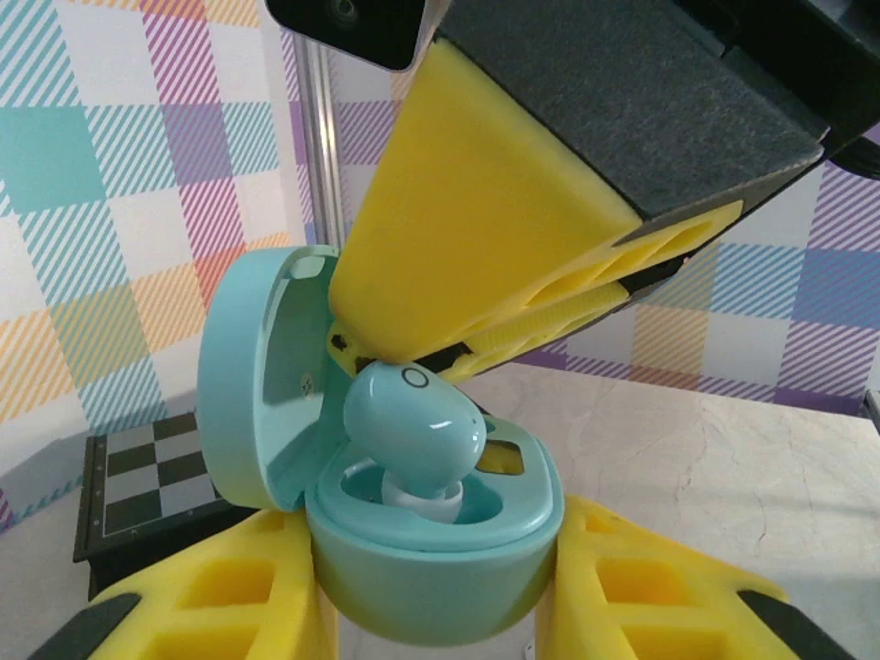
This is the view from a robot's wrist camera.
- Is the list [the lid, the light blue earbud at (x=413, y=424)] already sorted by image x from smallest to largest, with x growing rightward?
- yes
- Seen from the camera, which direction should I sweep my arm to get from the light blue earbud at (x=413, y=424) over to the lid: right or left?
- left
